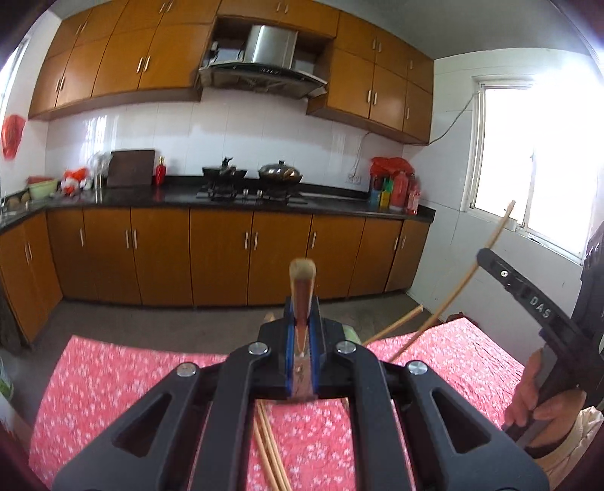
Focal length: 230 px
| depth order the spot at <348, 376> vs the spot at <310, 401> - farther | spot at <310, 401> |
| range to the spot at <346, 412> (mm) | 341 |
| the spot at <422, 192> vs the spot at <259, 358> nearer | spot at <259, 358> |
